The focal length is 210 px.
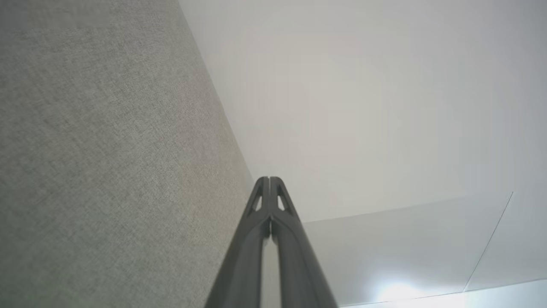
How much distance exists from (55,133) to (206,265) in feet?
0.64

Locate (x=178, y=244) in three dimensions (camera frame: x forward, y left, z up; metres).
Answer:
(0.207, 0.095, -0.097)

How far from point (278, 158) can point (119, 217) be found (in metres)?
0.54

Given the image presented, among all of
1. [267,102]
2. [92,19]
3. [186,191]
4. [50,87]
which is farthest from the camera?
[267,102]

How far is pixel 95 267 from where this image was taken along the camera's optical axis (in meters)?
0.13

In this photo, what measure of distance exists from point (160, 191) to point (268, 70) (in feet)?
1.37

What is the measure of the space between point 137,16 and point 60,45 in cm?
11.0

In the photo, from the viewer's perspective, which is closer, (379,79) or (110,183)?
(110,183)

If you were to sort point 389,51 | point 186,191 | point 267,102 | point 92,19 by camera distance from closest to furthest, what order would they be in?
point 92,19, point 186,191, point 389,51, point 267,102

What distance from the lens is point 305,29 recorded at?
0.47m

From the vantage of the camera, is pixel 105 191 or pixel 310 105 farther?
pixel 310 105

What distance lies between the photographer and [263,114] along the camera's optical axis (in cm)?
59.8

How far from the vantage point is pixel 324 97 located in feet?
1.79

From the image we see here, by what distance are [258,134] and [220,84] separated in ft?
0.58

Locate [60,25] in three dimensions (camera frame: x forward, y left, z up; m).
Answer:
(0.139, 0.151, 0.086)

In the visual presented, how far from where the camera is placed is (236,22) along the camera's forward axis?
1.566ft

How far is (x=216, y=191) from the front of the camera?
0.30 metres

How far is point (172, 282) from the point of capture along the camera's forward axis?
7.53 inches

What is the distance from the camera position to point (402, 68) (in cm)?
46.4

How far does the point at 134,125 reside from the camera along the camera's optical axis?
187 millimetres

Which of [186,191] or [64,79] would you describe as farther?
[186,191]

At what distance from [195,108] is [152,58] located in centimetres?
8.3

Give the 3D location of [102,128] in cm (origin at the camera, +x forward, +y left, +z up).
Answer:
(15.7, 13.1, 1.4)
